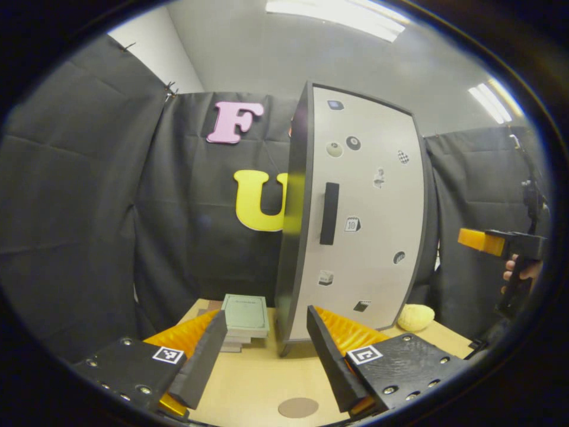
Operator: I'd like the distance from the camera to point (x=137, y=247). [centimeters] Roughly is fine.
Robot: ~71 centimeters
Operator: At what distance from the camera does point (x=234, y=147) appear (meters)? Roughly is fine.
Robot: ~0.91 meters
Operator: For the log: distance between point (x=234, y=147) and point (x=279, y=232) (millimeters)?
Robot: ~549 millimeters
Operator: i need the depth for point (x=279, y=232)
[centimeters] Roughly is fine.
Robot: ~87 centimeters
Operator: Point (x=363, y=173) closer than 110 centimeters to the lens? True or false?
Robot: true
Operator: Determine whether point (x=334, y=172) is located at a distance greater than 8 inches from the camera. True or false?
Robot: true
